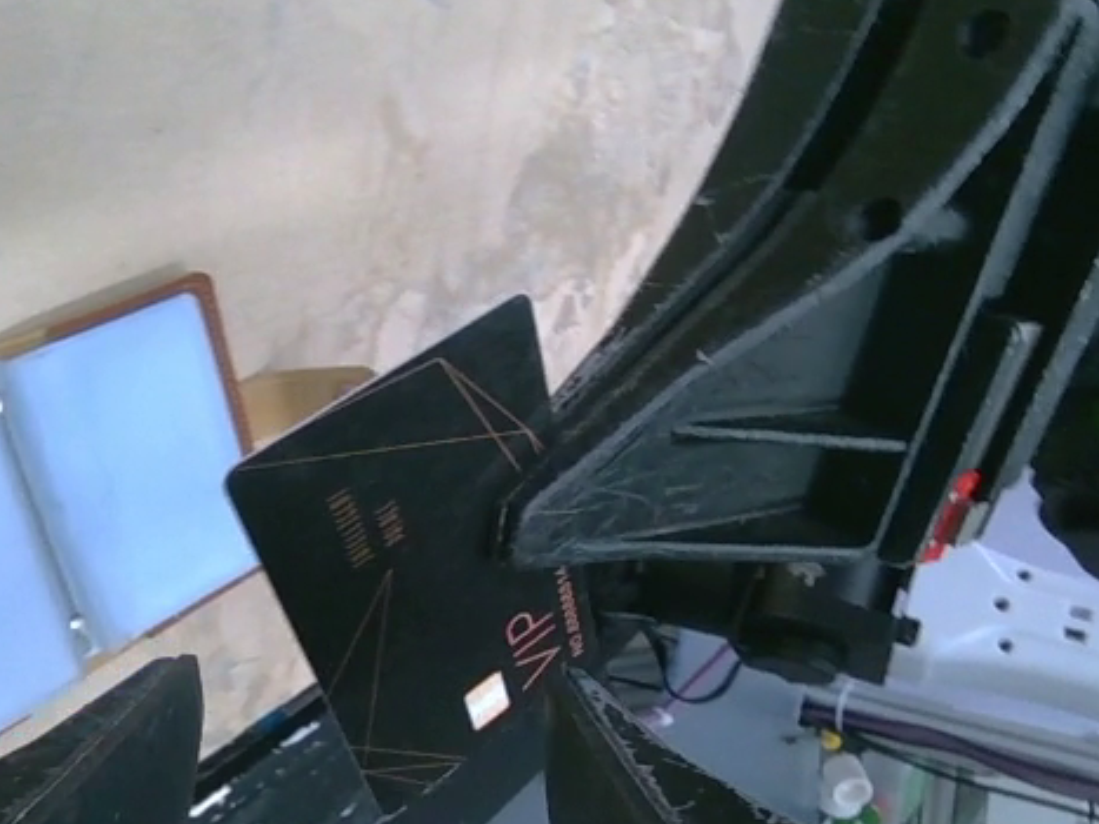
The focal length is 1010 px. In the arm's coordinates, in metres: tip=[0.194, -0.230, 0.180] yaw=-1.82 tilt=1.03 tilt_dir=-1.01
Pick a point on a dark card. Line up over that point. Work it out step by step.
Dark card: at (438, 634)
Spot straight below the gripper: (309, 663)
Offset right in the image ~ 0.021 m
Offset up in the image ~ 0.001 m
Image right, in the arm's axes = (cos(yaw), sin(yaw)) = (cos(-1.82), sin(-1.82)) = (-0.247, -0.969)
Image up, in the arm's axes = (-sin(yaw), cos(yaw)) = (0.969, -0.247)
Move = offset right * image right + offset up * image up = 0.021 * (-0.247, -0.969) + 0.001 * (0.969, -0.247) = (-0.004, -0.021) m
Goal = tip + move = (0.194, -0.230) + (-0.004, -0.021) = (0.190, -0.251) m
Length of the move = sqrt((-0.004)**2 + (-0.021)**2) = 0.021 m
Already lined up (within 0.02 m)? 0.021 >= 0.02, so no
